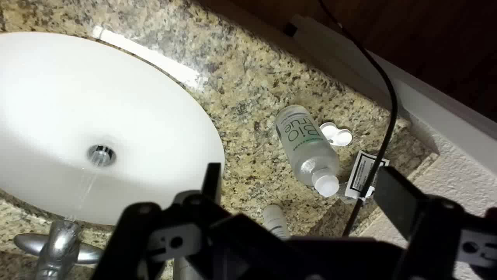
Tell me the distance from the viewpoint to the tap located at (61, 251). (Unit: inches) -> Maybe 17.5 inches.
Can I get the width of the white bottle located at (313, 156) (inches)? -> Close to 2.2 inches.
